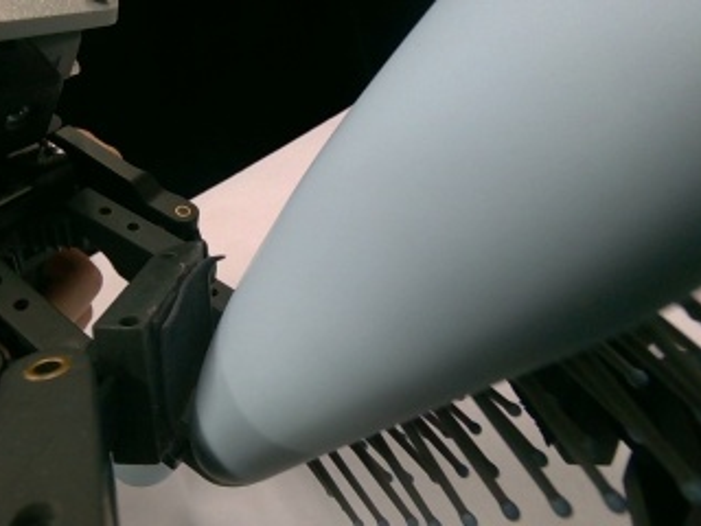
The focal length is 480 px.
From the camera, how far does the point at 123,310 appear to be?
3.17 inches

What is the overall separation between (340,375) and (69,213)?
10.6cm

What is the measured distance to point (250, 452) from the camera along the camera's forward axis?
0.090 metres

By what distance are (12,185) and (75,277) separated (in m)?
0.051

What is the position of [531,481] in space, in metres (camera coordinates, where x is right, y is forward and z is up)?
(0.063, 0.172, -0.077)

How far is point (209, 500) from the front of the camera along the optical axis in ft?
0.650

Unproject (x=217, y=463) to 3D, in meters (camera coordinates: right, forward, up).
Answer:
(-0.028, 0.099, -0.043)

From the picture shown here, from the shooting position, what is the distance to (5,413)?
0.059m

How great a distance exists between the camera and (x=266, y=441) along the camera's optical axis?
84mm

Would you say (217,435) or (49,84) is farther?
(49,84)

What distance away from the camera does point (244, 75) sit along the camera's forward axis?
1.121 m

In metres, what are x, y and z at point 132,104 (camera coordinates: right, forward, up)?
(-0.481, 1.010, 0.351)

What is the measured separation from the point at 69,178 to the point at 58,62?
32 mm

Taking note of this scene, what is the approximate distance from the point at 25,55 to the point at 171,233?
0.194 ft

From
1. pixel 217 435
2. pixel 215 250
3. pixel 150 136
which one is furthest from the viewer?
pixel 150 136

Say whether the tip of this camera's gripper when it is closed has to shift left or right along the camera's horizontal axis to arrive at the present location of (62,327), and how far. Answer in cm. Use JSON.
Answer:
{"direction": "left", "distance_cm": 6.5}

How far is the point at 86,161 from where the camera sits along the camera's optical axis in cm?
14.0

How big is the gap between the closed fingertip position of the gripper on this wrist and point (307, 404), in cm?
4.2

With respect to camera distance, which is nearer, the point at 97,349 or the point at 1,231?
the point at 97,349

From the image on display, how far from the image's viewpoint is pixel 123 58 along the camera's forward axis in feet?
3.184

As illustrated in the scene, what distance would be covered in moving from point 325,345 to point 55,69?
0.106m

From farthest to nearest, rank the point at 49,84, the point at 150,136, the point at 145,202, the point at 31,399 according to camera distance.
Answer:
the point at 150,136 > the point at 145,202 > the point at 49,84 > the point at 31,399

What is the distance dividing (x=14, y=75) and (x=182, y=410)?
9.1 centimetres

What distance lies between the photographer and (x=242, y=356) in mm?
85

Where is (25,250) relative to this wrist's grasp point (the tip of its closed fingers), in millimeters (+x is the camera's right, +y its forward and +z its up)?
(-92, 16, 10)

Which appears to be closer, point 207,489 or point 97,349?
point 97,349

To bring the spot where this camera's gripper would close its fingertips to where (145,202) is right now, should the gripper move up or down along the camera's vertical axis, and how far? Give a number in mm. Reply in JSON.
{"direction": "up", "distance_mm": 25}
